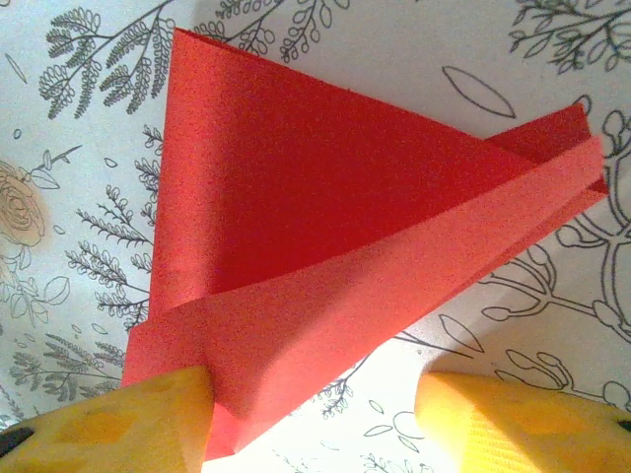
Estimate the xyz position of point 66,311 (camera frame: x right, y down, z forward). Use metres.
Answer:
(-0.091, 0.027, 0.137)

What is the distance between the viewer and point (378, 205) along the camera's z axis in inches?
2.96

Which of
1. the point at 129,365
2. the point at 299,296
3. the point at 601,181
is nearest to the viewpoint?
the point at 601,181

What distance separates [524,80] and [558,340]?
0.159ft

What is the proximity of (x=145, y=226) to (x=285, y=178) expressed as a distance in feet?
0.16

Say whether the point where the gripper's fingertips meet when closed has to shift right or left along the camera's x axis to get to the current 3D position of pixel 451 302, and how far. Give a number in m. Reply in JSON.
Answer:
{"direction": "right", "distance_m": 0.026}

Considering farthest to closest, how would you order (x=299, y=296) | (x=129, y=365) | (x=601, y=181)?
1. (x=129, y=365)
2. (x=299, y=296)
3. (x=601, y=181)

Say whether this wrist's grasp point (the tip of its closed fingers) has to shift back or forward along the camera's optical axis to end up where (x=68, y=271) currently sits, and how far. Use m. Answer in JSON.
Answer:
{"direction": "forward", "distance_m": 0.034}

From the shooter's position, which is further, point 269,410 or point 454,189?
point 269,410

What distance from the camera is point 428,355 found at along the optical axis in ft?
0.28

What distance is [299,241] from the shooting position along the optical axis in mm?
84

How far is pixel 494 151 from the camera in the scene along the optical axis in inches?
2.54

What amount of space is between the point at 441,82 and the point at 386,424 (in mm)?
82

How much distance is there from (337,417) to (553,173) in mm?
80

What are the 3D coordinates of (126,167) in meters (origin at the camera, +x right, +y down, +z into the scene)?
(-0.050, -0.018, 0.099)

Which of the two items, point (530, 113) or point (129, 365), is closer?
point (530, 113)

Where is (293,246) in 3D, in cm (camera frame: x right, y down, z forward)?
(-0.6, 0.2, 8.5)

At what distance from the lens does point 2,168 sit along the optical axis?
120 millimetres

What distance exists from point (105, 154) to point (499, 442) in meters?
0.11

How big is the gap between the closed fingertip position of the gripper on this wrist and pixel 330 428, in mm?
23

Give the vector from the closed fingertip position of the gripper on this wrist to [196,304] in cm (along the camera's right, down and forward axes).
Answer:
(-3.1, -1.9, 0.1)

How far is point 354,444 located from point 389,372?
0.097 ft

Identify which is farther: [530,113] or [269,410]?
[269,410]

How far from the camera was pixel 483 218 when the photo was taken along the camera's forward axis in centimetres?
6.7

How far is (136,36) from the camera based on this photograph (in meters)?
0.08

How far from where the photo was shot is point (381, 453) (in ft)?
0.34

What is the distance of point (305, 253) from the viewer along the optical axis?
85 mm
